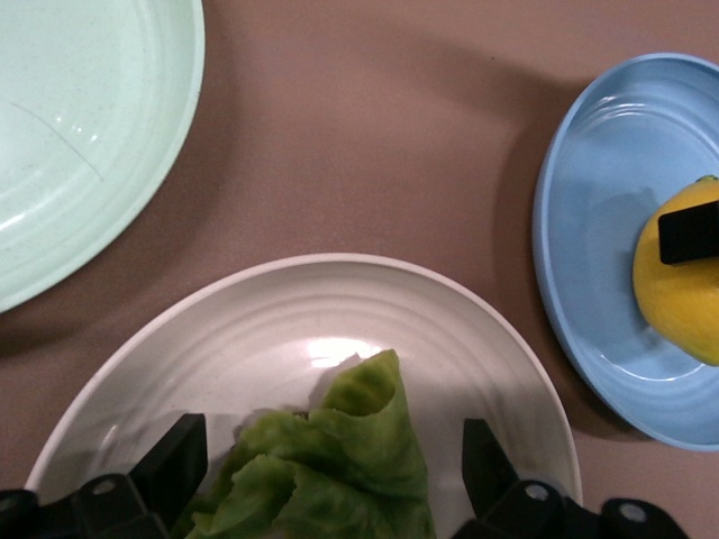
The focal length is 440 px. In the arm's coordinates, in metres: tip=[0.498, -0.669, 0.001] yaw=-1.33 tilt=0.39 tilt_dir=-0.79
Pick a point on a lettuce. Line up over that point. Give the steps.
Lettuce: at (338, 477)
Spot straight below the gripper: (335, 438)
Error right in the image ≈ -0.004 m
Error up in the image ≈ -0.007 m
Image right, in the arm's axes = (cos(yaw), sin(yaw)) = (cos(-1.33), sin(-1.33)) = (0.238, -0.971)
Image up, in the arm's axes = (-sin(yaw), cos(yaw)) = (0.971, 0.238)
Move = error right × image right + error up × image up = -0.004 × (0.238, -0.971) + (-0.007) × (0.971, 0.238) = (-0.008, 0.002) m
New position = tip + move = (0.498, -0.669) + (-0.008, 0.002) = (0.490, -0.667) m
Distance to move = √((-0.008)² + 0.002²) = 0.008 m
Lined up before the move (within 0.02 m)? 0.008 < 0.02, so yes
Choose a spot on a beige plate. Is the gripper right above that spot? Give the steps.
Beige plate: at (338, 298)
Spot straight below the gripper: (335, 438)
Error right in the image ≈ 0.001 m
Error up in the image ≈ 0.053 m
Image right, in the arm's axes = (cos(yaw), sin(yaw)) = (cos(-1.33), sin(-1.33)) = (0.238, -0.971)
Image up, in the arm's axes = (-sin(yaw), cos(yaw)) = (0.971, 0.238)
Move = error right × image right + error up × image up = 0.001 × (0.238, -0.971) + 0.053 × (0.971, 0.238) = (0.052, 0.012) m
New position = tip + move = (0.498, -0.669) + (0.052, 0.012) = (0.550, -0.657) m
Distance to move = √(0.052² + 0.012²) = 0.053 m
Lined up (within 0.02 m)? 0.053 ≥ 0.02, so no
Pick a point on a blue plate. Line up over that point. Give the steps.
Blue plate: at (597, 224)
Spot straight below the gripper: (335, 438)
Error right in the image ≈ 0.140 m
Error up in the image ≈ 0.091 m
Image right, in the arm's axes = (cos(yaw), sin(yaw)) = (cos(-1.33), sin(-1.33)) = (0.238, -0.971)
Image up, in the arm's axes = (-sin(yaw), cos(yaw)) = (0.971, 0.238)
Move = error right × image right + error up × image up = 0.140 × (0.238, -0.971) + 0.091 × (0.971, 0.238) = (0.122, -0.114) m
New position = tip + move = (0.498, -0.669) + (0.122, -0.114) = (0.620, -0.783) m
Distance to move = √(0.122² + (-0.114)²) = 0.167 m
Lined up before the move (within 0.02 m)? 0.167 ≥ 0.02, so no
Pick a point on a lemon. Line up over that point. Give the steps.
Lemon: at (673, 303)
Spot straight below the gripper: (335, 438)
Error right in the image ≈ 0.149 m
Error up in the image ≈ 0.049 m
Image right, in the arm's axes = (cos(yaw), sin(yaw)) = (cos(-1.33), sin(-1.33)) = (0.238, -0.971)
Image up, in the arm's axes = (-sin(yaw), cos(yaw)) = (0.971, 0.238)
Move = error right × image right + error up × image up = 0.149 × (0.238, -0.971) + 0.049 × (0.971, 0.238) = (0.083, -0.133) m
New position = tip + move = (0.498, -0.669) + (0.083, -0.133) = (0.581, -0.802) m
Distance to move = √(0.083² + (-0.133)²) = 0.157 m
Lined up before the move (within 0.02 m)? 0.157 ≥ 0.02, so no
